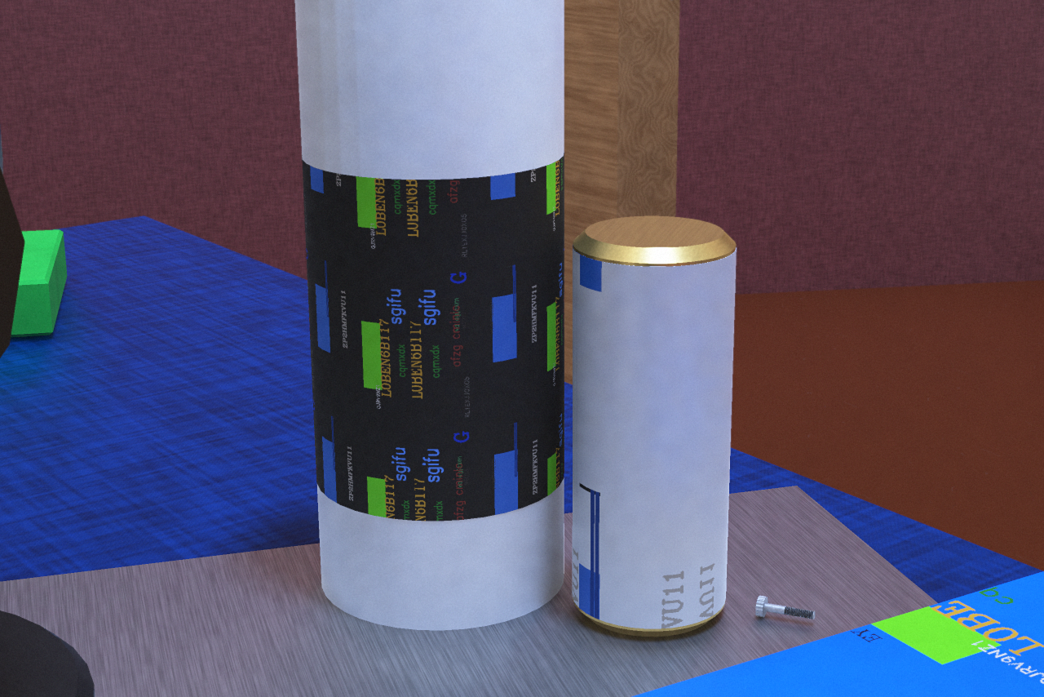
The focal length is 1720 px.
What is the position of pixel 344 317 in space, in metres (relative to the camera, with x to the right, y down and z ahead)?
(-0.058, -0.010, 0.562)

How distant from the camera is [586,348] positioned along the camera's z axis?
557 mm

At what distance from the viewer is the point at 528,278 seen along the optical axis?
561 millimetres

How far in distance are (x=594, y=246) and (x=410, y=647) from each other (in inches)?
5.78

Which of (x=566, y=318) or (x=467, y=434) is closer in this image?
(x=467, y=434)

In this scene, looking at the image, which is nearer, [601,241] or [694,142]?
[601,241]

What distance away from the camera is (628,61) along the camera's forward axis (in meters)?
1.96

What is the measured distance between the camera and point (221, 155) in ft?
10.09

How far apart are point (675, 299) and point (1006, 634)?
14.1cm

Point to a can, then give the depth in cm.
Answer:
(652, 422), 55.1 cm

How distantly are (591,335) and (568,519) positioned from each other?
0.14 metres

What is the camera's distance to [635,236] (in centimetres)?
55.3

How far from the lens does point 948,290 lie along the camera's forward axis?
3.31 m

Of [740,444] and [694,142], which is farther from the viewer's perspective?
[694,142]

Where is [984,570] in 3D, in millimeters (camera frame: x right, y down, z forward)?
(170, 81, 633)

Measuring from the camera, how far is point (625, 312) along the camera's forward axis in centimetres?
54.2

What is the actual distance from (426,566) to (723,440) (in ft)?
0.35

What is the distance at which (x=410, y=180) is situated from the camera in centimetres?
53.8
